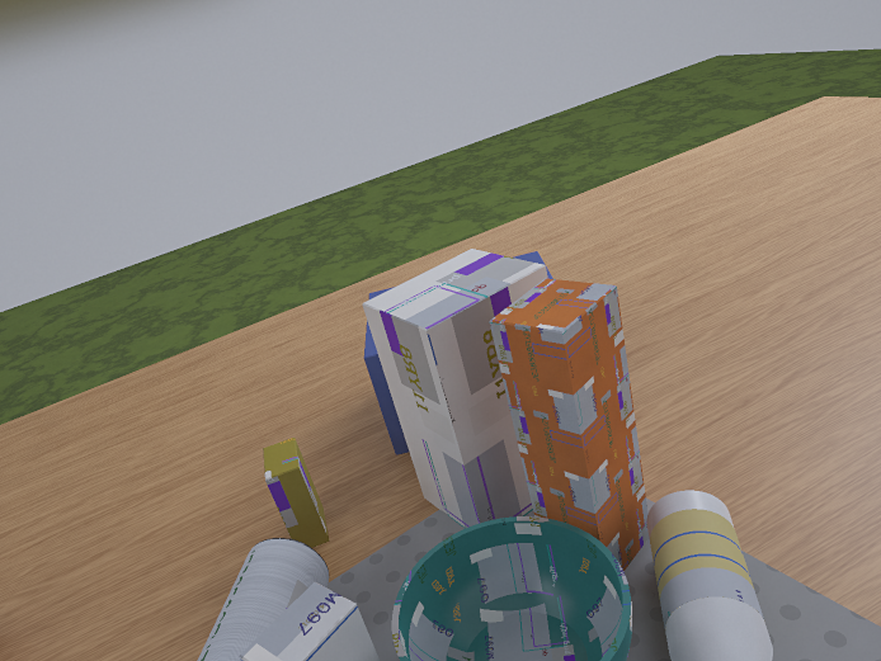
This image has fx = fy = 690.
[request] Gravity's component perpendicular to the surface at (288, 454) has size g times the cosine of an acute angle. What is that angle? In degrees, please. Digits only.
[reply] 1
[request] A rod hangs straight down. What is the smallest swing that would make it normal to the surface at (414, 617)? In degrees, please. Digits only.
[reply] 78
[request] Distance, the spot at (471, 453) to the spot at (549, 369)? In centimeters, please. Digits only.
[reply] 11
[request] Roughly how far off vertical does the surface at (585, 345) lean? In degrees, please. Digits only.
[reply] 0
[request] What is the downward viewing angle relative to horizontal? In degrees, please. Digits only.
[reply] 25
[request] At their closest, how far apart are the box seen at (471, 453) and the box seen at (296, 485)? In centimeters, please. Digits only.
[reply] 7
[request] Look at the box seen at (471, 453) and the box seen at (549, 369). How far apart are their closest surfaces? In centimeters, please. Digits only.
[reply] 3
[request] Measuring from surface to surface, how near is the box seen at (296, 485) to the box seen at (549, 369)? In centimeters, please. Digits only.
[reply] 16
